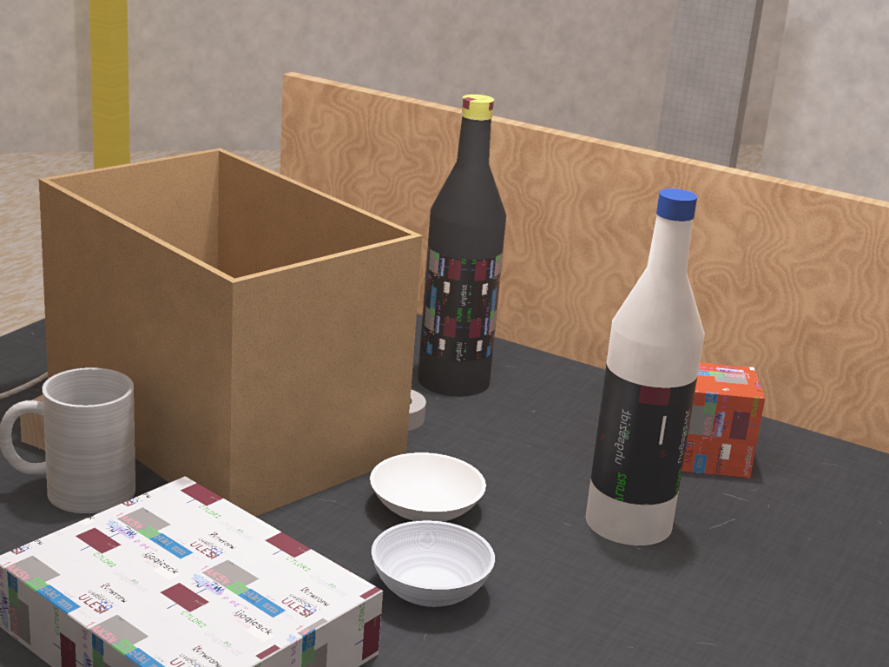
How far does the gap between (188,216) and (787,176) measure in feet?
10.900

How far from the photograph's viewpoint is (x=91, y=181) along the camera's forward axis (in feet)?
4.196

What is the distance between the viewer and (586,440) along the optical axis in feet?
4.370

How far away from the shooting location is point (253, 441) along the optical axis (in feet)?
3.700

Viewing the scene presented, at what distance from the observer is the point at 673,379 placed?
1.103m

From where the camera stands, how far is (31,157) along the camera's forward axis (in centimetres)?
453.3

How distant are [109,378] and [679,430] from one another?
0.484m

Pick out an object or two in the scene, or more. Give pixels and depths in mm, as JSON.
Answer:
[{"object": "mug", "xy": [82, 439], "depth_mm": 1116}, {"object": "bowl", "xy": [432, 562], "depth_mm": 1104}]

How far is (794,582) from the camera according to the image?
1.131 metres

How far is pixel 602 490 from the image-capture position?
116.1 cm

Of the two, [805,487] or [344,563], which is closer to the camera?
[344,563]

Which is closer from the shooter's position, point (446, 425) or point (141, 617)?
point (141, 617)

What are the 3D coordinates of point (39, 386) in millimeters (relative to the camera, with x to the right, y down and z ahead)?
(-400, 52, 1350)

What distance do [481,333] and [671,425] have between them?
1.004 ft

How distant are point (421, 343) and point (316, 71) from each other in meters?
3.500

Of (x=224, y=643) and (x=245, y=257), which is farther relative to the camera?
(x=245, y=257)

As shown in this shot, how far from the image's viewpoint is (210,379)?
1.110m

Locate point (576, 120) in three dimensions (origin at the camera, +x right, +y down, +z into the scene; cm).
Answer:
(49.3, -79.9, 511.9)
